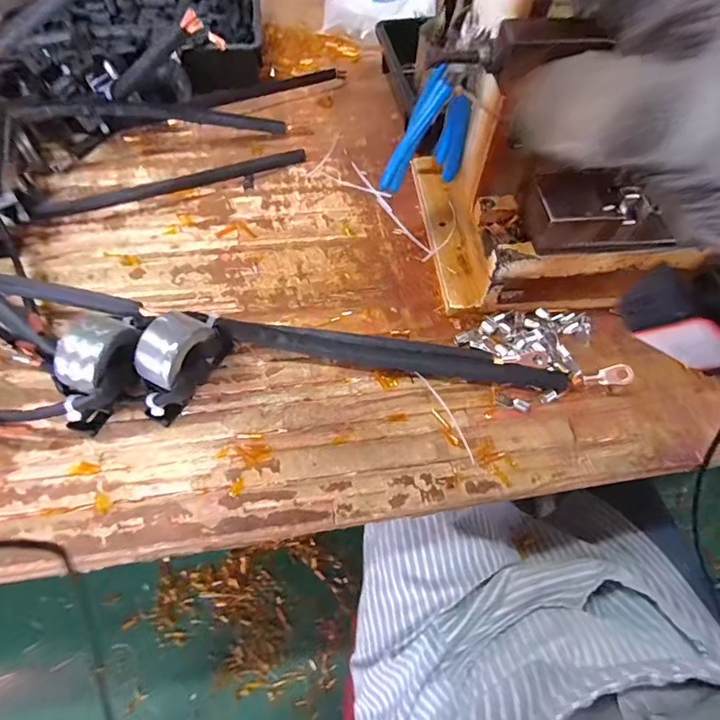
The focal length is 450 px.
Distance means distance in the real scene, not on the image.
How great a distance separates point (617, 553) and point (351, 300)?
43.1cm

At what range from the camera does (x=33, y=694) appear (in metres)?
0.902

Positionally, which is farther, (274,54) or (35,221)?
(274,54)

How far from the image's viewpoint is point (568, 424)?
414 mm

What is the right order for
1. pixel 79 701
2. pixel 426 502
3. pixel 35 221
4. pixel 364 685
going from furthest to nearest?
pixel 79 701
pixel 35 221
pixel 364 685
pixel 426 502

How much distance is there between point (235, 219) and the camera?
1.772ft

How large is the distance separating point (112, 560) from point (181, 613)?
0.721 m

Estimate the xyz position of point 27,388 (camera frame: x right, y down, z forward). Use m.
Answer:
(-0.313, 0.027, 0.423)

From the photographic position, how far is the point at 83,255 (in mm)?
507

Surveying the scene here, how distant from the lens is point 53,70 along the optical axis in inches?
22.04

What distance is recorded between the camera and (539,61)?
288 millimetres

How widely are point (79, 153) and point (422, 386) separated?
54.3 centimetres

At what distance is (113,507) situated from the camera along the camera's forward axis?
1.189ft

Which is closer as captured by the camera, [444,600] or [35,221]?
[444,600]

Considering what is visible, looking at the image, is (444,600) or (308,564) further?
(308,564)

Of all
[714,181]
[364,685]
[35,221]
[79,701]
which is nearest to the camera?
[714,181]

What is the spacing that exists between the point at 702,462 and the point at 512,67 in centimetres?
36.0

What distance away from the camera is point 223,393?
1.390ft

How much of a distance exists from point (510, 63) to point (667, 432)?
1.123 feet

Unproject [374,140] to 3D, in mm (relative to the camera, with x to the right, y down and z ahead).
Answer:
(20, -306, 625)

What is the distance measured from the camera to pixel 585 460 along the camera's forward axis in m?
0.397

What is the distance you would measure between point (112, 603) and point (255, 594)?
0.295 metres

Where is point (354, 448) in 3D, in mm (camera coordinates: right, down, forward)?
(-5, 78, 398)
